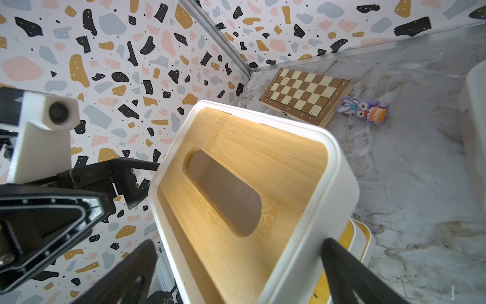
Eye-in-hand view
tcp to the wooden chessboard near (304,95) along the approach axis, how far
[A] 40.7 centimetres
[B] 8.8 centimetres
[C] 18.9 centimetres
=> A
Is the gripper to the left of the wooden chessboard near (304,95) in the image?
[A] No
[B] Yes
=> B
